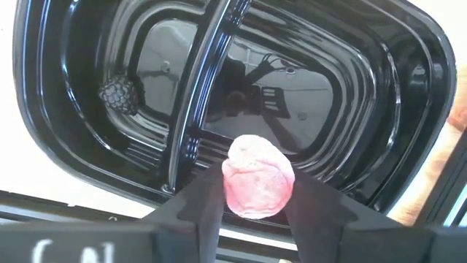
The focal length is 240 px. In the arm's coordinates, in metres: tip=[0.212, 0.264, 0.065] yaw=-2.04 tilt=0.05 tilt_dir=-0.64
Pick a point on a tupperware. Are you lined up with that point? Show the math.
Tupperware: at (350, 109)
Where the gripper would land: (255, 170)
Offset right in the image ~ 0.075 m
Offset up in the image ~ 0.013 m
Image right, in the arm's axes = (cos(yaw), sin(yaw)) = (cos(-2.04), sin(-2.04)) = (-0.452, -0.892)
Image up, in the arm's axes = (-sin(yaw), cos(yaw)) = (0.892, -0.452)
Move = offset right * image right + offset up * image up = 0.075 * (-0.452, -0.892) + 0.013 * (0.892, -0.452) = (-0.022, -0.073) m
Goal = tip + move = (0.212, 0.264) + (-0.022, -0.073) = (0.190, 0.191) m
Length of the move = sqrt((-0.022)**2 + (-0.073)**2) = 0.076 m
Lined up (within 0.02 m)? 0.076 >= 0.02, so no
